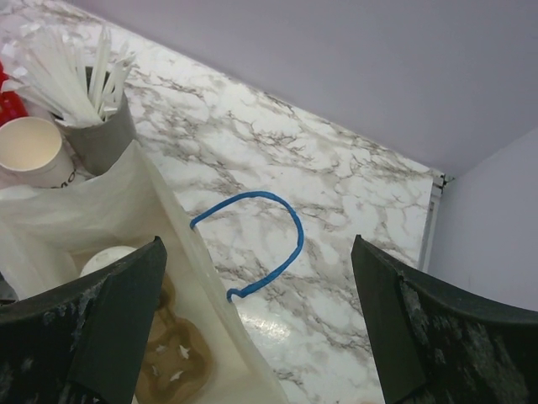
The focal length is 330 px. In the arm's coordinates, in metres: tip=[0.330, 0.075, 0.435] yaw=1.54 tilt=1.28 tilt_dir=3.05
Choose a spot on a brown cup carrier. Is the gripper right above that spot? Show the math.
Brown cup carrier: at (178, 361)
Spot straight below the gripper: (215, 318)
Error right in the picture ≈ -0.051 m
Error up in the picture ≈ -0.063 m
Picture right, in the arm's axes = (cos(yaw), sin(yaw)) = (cos(1.54), sin(1.54)) = (0.031, 1.000)
Picture up, in the arm's axes = (-sin(yaw), cos(yaw)) = (-1.000, 0.031)
Move = error right × picture right + error up × picture up = -0.051 × (0.031, 1.000) + (-0.063) × (-1.000, 0.031) = (0.061, -0.053) m
New position = tip + move = (0.330, 0.075) + (0.061, -0.053) = (0.391, 0.022) m
Length of the move = √(0.061² + (-0.053)²) = 0.081 m
Lined up (within 0.02 m)? 0.081 ≥ 0.02, so no
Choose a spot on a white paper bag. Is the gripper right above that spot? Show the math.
White paper bag: at (53, 229)
Spot straight below the gripper: (215, 318)
Error right in the picture ≈ -0.183 m
Error up in the picture ≈ 0.071 m
Picture right, in the arm's axes = (cos(yaw), sin(yaw)) = (cos(1.54), sin(1.54)) = (0.031, 1.000)
Picture up, in the arm's axes = (-sin(yaw), cos(yaw)) = (-1.000, 0.031)
Move = error right × picture right + error up × picture up = -0.183 × (0.031, 1.000) + 0.071 × (-1.000, 0.031) = (-0.077, -0.181) m
New position = tip + move = (0.330, 0.075) + (-0.077, -0.181) = (0.253, -0.106) m
Length of the move = √((-0.077)² + (-0.181)²) = 0.197 m
Lined up (within 0.02 m)? 0.197 ≥ 0.02, so no
